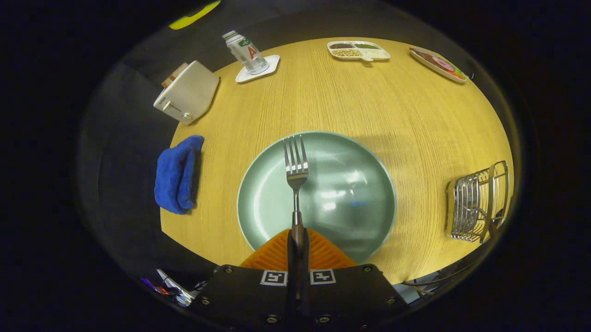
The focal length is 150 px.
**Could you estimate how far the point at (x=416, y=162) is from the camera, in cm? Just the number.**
16.0

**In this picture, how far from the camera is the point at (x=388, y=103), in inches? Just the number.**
7.7

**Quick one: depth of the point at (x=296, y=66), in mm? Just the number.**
287

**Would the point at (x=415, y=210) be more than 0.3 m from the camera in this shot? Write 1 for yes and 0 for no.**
0

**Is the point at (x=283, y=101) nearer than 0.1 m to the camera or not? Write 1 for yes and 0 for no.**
0

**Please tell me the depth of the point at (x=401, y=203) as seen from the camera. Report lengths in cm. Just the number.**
15.4

